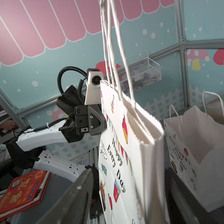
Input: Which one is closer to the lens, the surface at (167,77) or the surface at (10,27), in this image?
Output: The surface at (10,27)
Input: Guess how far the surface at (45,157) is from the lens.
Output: About 52.2 centimeters
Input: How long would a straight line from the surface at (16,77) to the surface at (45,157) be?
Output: About 41.4 centimeters
